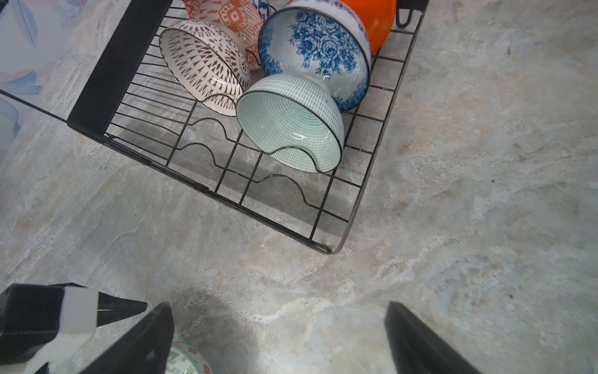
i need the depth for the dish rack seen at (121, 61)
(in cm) 33.6 centimeters.
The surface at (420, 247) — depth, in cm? 23.6 centimeters.
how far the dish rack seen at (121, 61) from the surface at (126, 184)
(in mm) 185 millimeters.
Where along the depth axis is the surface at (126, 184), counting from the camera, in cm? 33.3 centimeters.
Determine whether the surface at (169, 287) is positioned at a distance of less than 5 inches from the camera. Nope.
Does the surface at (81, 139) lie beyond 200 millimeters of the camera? Yep.
